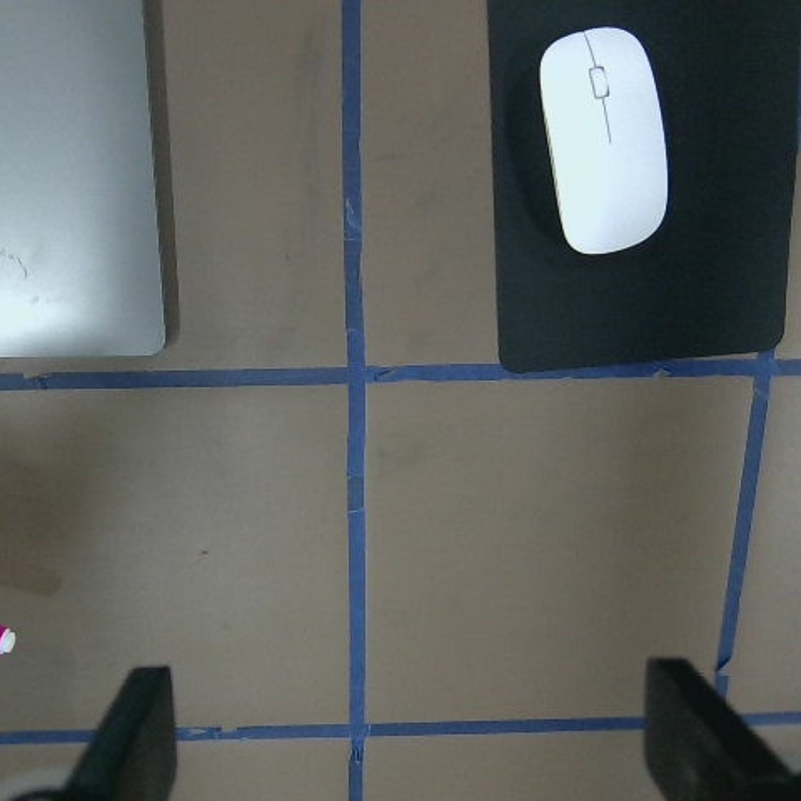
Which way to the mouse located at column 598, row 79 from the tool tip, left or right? Right, judging by the image.
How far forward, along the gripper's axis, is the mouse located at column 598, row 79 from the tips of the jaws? 24.5 cm forward.
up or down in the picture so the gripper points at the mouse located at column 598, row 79 Shift up.
